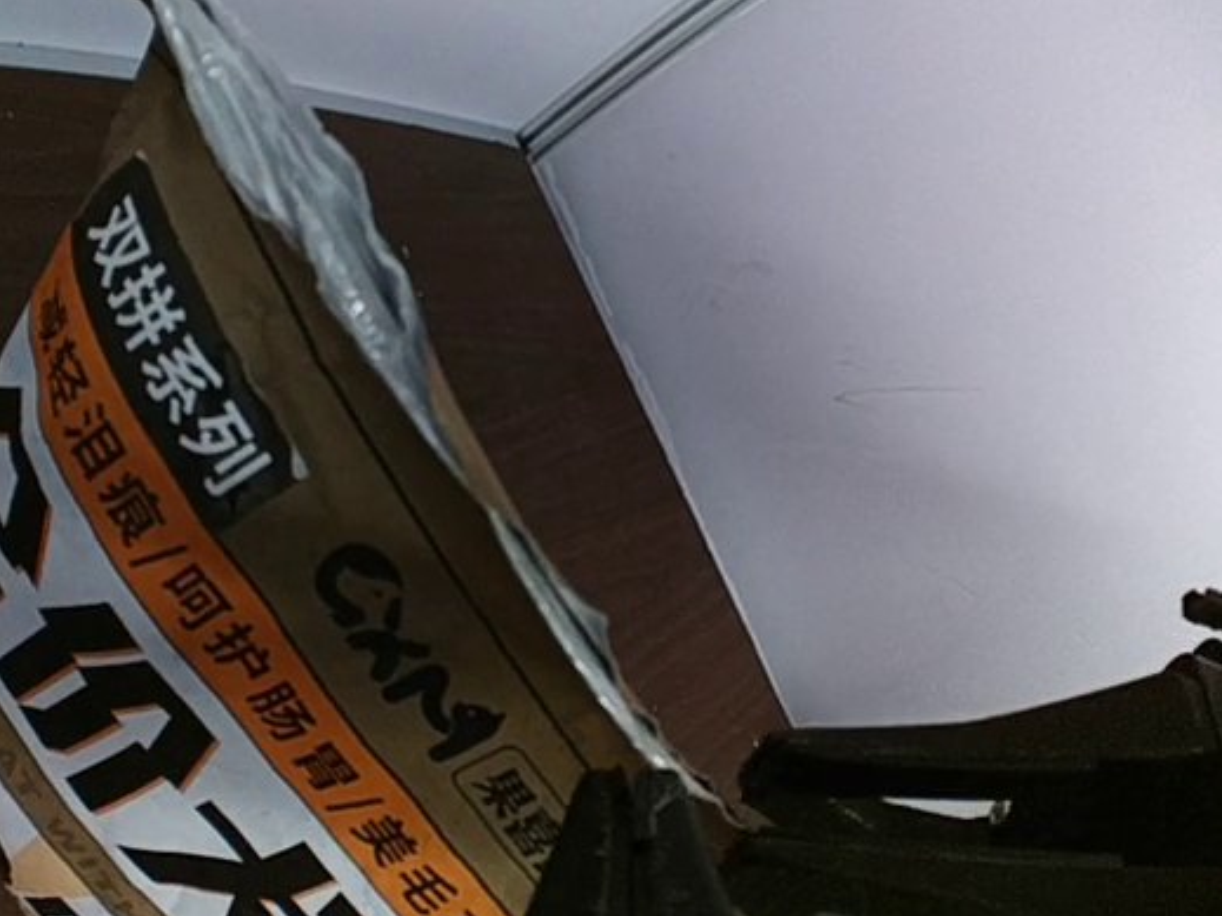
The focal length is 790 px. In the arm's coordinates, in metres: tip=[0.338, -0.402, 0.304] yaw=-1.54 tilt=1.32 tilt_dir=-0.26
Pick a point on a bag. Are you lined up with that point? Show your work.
Bag: at (253, 665)
Spot straight below the gripper: (376, 845)
Gap right in the picture ≈ -0.033 m
Gap up in the picture ≈ 0.023 m
Picture right, in the arm's axes = (cos(yaw), sin(yaw)) = (cos(-1.54), sin(-1.54)) = (0.031, -1.000)
Picture up, in the arm's axes = (-sin(yaw), cos(yaw)) = (1.000, 0.031)
Move = gap right × picture right + gap up × picture up = -0.033 × (0.031, -1.000) + 0.023 × (1.000, 0.031) = (0.022, 0.034) m
Goal = tip + move = (0.338, -0.402) + (0.022, 0.034) = (0.360, -0.368) m
Length of the move = √(0.022² + 0.034²) = 0.040 m
Lined up (within 0.02 m)? 0.040 ≥ 0.02, so no
